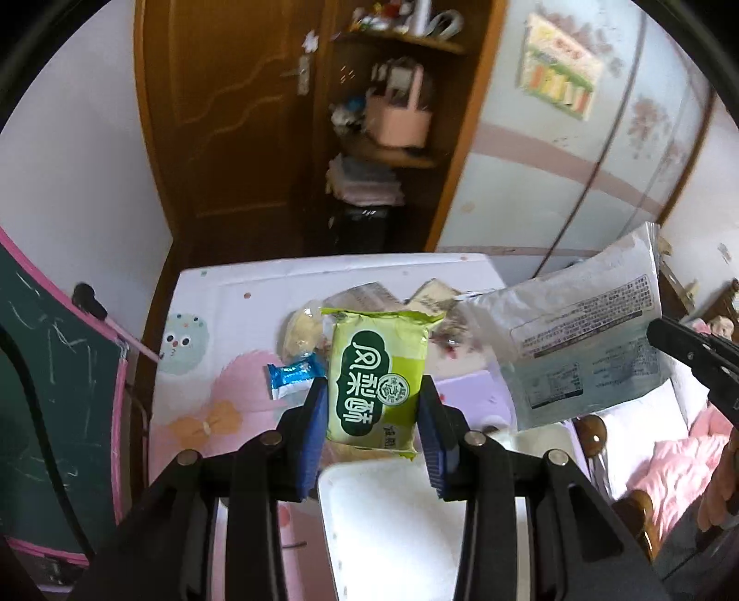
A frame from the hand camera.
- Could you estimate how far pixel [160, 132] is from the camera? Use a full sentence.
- The z-distance from the camera to pixel [160, 132] is 34.5 in.
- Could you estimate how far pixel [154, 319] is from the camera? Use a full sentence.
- The z-distance from the camera to pixel [154, 319] is 42.3 in.
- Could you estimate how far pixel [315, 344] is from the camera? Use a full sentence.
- The z-distance from the camera to pixel [315, 344] is 15.2 in.
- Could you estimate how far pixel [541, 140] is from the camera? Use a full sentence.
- The z-distance from the camera to pixel [541, 140] is 28.8 in.
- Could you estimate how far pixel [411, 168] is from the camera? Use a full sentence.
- The z-distance from the camera to pixel [411, 168] is 40.1 in.
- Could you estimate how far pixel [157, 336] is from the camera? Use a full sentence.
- The z-distance from the camera to pixel [157, 336] is 40.9 in.
